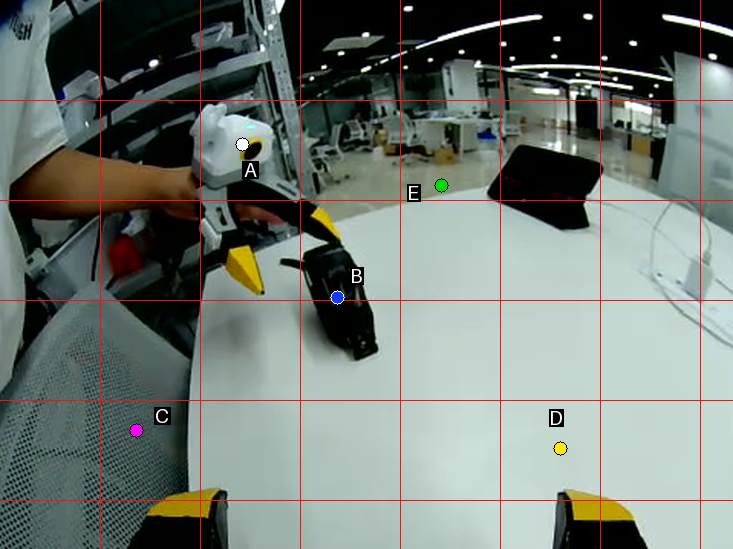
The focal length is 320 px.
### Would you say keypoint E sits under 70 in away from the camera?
no

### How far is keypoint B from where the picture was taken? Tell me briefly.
11.5 in, roughly.

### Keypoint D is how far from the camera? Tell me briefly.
Roughly 6.5 in.

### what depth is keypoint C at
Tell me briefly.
Looks like 8.7 in.

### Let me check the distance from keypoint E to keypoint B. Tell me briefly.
Looks like 119.2 in.

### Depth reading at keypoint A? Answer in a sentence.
The depth is 11.1 in.

